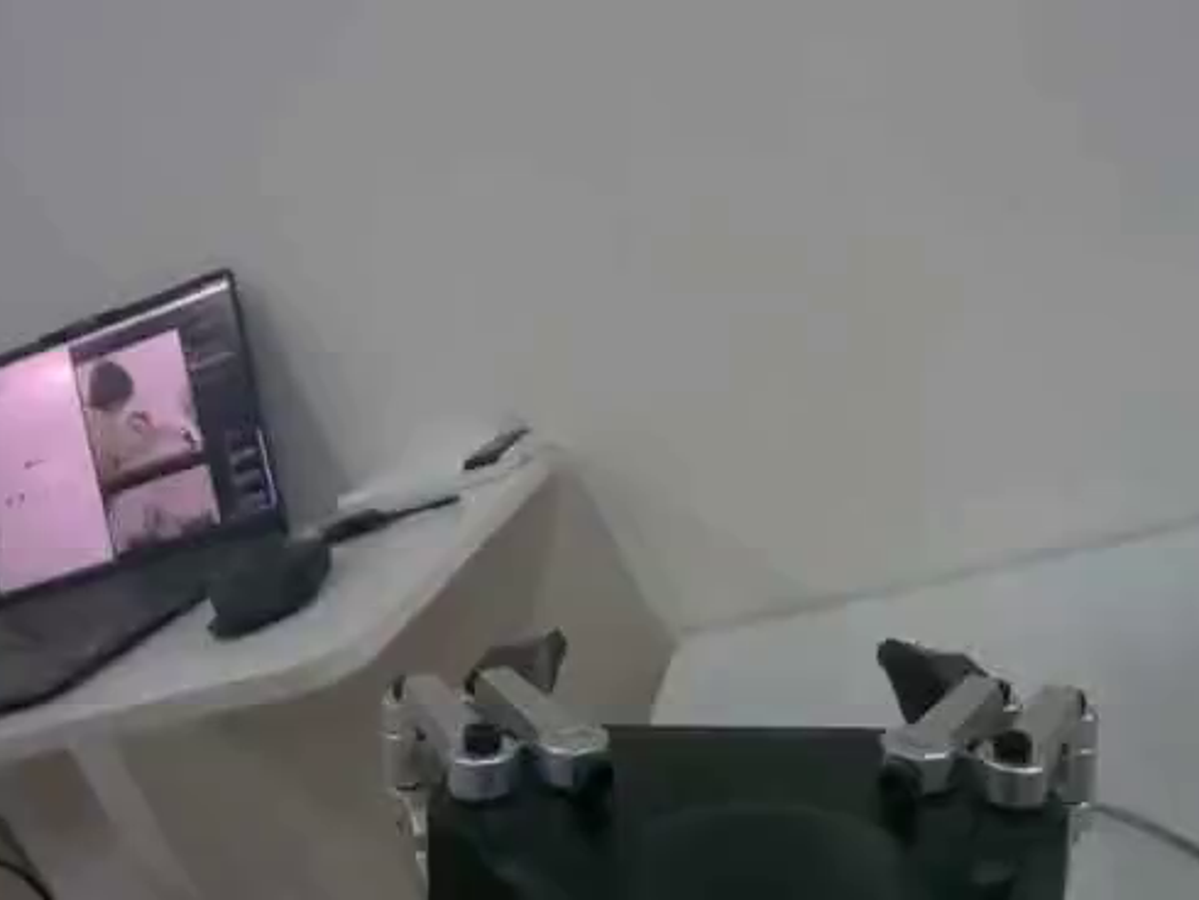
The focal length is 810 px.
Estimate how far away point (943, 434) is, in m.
0.672
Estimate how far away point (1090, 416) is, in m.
0.645
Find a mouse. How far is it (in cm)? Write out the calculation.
Position in the image: (267, 585)
Opposite edges: (214, 606), (328, 555)
Size in pixels = √((328 - 214)² + (606 - 555)²) = 125 px
True size ≈ 7.7 cm
Distance from the camera = focal length × true size / size in pixels = 810 × 7.7 / 125 = 49.9 cm
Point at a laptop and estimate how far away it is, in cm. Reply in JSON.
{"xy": [106, 419], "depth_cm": 78.7}
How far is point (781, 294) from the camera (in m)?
0.669
